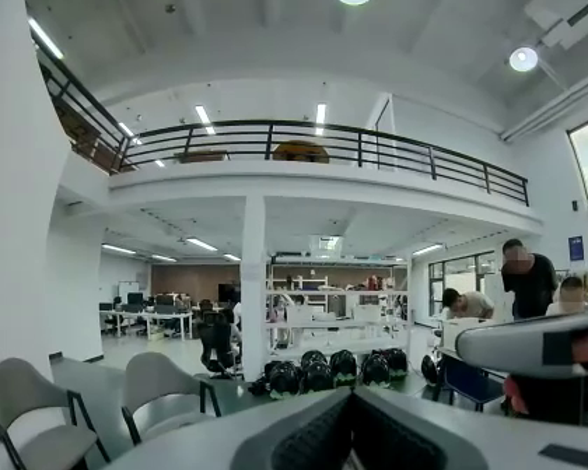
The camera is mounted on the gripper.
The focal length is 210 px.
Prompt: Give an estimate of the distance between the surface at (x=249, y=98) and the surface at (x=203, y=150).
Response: 2.78 meters.

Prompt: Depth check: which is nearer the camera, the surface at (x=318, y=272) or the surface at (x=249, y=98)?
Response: The surface at (x=249, y=98).

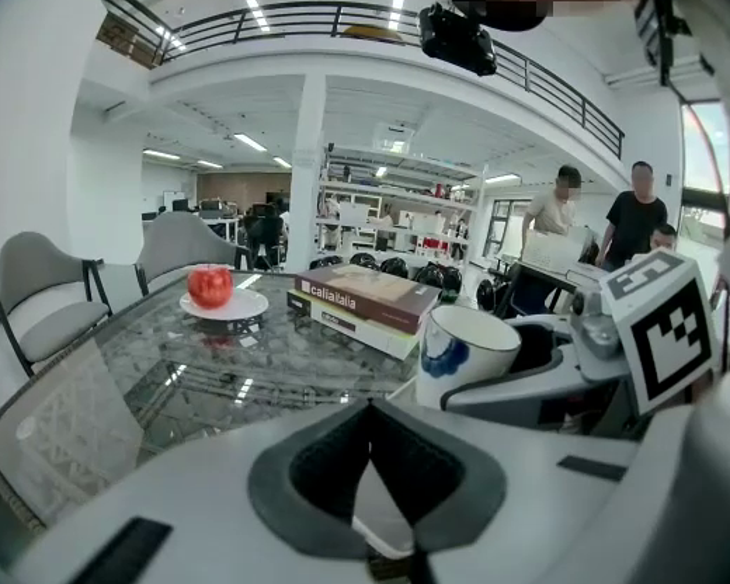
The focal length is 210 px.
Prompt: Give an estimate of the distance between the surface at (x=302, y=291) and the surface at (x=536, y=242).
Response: 1.35 meters.

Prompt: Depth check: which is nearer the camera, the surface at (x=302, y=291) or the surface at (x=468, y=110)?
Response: The surface at (x=302, y=291).

